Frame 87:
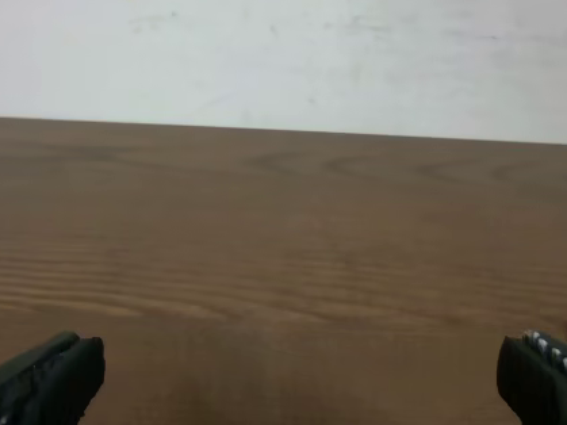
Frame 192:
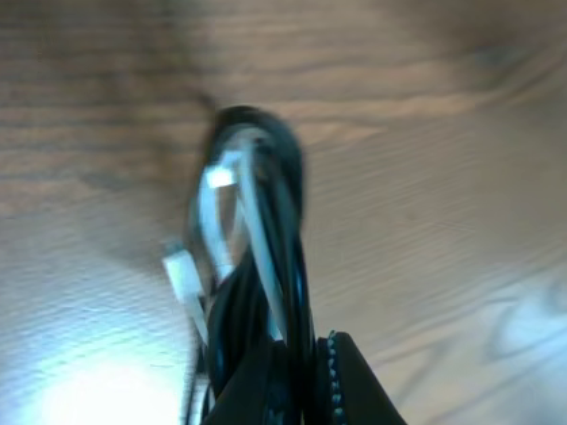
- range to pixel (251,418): 6.2 cm
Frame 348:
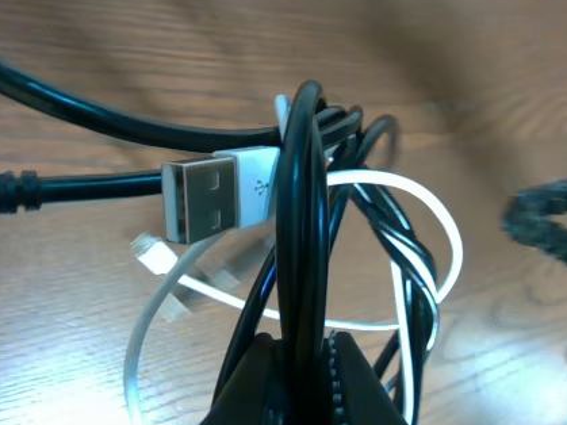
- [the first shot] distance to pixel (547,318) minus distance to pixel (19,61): -25.2 cm
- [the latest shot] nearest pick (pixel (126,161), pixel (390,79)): pixel (126,161)
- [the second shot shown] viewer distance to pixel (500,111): 38.4 cm
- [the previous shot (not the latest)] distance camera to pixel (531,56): 40.3 cm
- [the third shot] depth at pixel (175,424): 31.5 cm
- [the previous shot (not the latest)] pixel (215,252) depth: 27.0 cm
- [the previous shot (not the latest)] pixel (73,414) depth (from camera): 24.2 cm
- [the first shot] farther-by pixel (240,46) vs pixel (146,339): 24.9 cm
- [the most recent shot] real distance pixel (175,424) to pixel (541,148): 53.3 cm
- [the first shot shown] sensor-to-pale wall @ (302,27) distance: 54.1 cm
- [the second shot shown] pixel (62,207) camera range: 23.6 cm
